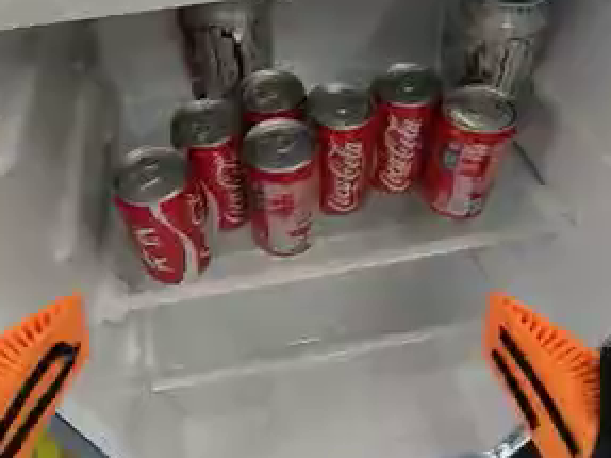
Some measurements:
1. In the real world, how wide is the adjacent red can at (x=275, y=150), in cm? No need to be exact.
Around 5 centimeters, I'd say.
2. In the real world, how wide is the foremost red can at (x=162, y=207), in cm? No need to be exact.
Around 5 centimeters, I'd say.
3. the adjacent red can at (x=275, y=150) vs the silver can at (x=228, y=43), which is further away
My answer is the silver can.
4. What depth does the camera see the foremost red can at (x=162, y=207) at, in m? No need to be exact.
About 0.34 meters from the camera.
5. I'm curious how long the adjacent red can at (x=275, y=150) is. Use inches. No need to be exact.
Around 4 inches, longest side.
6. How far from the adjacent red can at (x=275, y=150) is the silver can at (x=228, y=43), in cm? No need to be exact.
They're about 12 centimeters apart.
